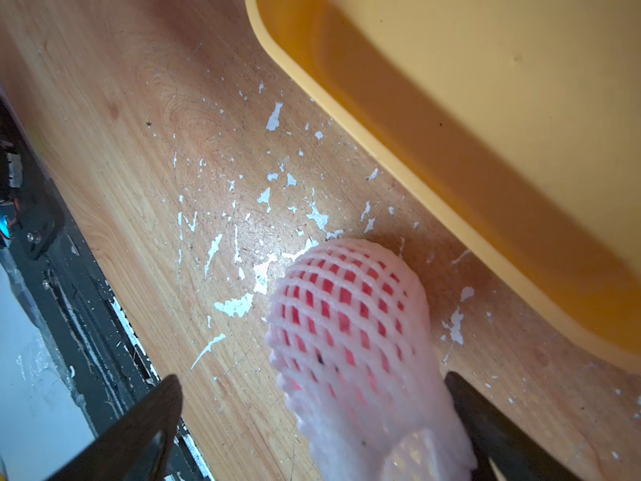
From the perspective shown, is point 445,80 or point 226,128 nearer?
point 445,80

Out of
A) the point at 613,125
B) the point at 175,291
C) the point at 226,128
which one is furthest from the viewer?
the point at 175,291

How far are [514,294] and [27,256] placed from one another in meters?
0.476

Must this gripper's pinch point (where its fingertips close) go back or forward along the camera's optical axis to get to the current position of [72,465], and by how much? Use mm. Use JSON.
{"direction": "back", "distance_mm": 36}

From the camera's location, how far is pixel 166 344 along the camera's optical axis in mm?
244

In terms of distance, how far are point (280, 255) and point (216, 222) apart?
0.062 meters

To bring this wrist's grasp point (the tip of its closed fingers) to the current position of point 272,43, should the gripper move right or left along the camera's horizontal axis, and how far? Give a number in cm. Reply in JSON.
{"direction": "left", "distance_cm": 1.9}

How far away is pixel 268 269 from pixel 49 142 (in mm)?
298

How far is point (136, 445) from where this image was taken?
0.239 ft

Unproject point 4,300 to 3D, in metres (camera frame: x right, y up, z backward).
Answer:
(-0.407, -0.072, -0.335)

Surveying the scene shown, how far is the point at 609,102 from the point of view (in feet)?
0.432

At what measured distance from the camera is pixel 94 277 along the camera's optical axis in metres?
0.276

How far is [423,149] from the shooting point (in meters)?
0.163

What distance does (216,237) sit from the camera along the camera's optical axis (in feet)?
0.716

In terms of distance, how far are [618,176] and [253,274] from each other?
0.711ft

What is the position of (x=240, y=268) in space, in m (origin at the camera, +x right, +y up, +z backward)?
(-0.063, -0.021, -0.212)

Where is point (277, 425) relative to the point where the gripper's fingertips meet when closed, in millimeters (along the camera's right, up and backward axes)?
(-32, -85, -115)

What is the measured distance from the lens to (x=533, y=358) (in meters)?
0.153

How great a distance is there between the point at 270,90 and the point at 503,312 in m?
0.201

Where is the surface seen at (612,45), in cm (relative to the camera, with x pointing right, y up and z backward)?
(13.8, 8.6, -13.0)

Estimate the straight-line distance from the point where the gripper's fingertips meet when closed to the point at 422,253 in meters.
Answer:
0.105

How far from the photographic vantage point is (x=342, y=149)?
0.589 ft

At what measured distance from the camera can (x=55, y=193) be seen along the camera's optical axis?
28.6 centimetres

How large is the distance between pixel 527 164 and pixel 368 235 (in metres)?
0.092

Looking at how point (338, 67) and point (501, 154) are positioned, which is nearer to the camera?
point (501, 154)

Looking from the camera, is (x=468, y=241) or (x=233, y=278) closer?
(x=468, y=241)

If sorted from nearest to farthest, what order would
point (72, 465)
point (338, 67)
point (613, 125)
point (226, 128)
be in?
point (72, 465), point (613, 125), point (338, 67), point (226, 128)
